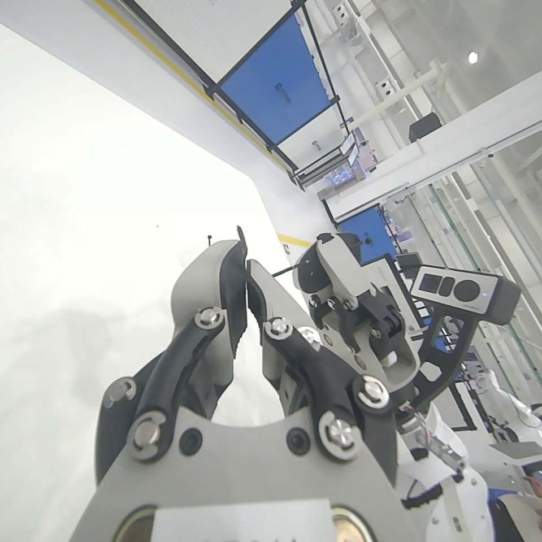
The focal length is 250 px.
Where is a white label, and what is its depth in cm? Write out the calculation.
Position in the image: (292, 520)
Opposite edges: (154, 520), (332, 520)
Size in pixels = 332 - 154 = 178 px
Real size: about 3.3 cm
Depth = focal length * real size / size in pixels = 250 * 3.3 / 178 = 4.6 cm
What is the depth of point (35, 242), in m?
0.215
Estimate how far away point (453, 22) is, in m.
3.139
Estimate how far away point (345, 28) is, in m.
3.621
